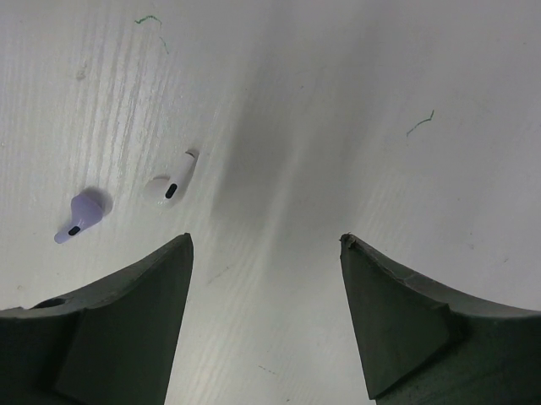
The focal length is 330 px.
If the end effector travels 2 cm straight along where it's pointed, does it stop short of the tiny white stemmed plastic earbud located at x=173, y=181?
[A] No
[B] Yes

[B] Yes

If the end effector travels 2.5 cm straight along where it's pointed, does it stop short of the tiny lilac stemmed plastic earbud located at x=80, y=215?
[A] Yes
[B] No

[B] No

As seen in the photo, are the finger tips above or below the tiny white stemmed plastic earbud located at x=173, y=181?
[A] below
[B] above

[A] below

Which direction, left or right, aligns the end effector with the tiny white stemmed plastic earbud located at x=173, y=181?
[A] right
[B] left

[B] left

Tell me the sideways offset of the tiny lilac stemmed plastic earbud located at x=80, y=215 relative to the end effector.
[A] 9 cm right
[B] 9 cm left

[B] 9 cm left

